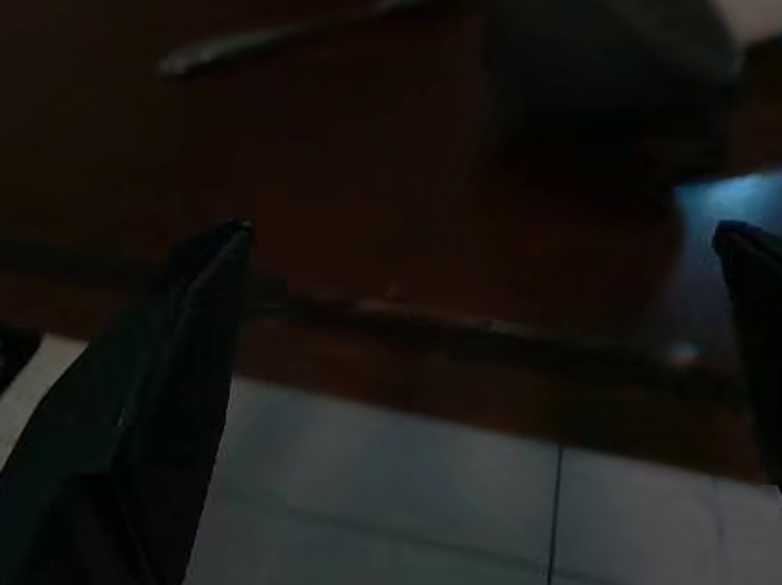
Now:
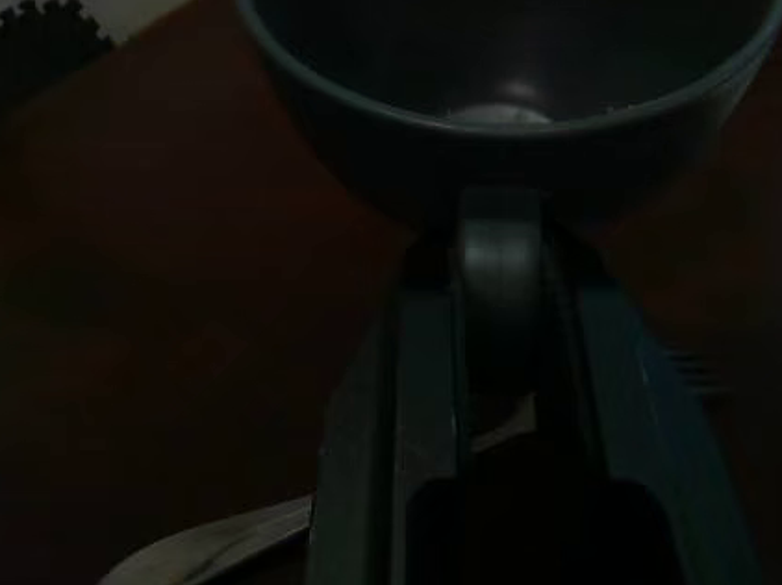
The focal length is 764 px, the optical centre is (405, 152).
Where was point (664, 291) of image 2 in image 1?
out of view
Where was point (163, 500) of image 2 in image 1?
[139, 40]
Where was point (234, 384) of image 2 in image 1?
[170, 7]
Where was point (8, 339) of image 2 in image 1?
out of view
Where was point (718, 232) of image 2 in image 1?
out of view
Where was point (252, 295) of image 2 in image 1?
out of view
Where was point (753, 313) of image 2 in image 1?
out of view
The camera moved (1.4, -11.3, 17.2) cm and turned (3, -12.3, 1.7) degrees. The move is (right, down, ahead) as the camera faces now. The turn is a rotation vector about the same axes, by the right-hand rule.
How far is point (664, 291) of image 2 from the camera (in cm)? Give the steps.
In image 1: out of view, so can't triangulate
Depth by eye: about 21.4 cm
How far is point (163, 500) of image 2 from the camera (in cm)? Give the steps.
In image 1: (139, 40)
Lens distortion: small
With the camera's turn undone = (139, 40) rotated by (-3, 12.3, -1.7) degrees = (311, 90)
Shift in y = 90 - 500 = -410 px
Pixels from centre = 90 - 152 = -62 px
Depth = (focal length * move down - pixels from centre * move ahead) / shift = (764 * (-11.3) - (-62) * 17.2) / (-410) = (-8633.2 - (-1066.4)) / (-410) = -7566.8 / (-410) = 18.5 cm
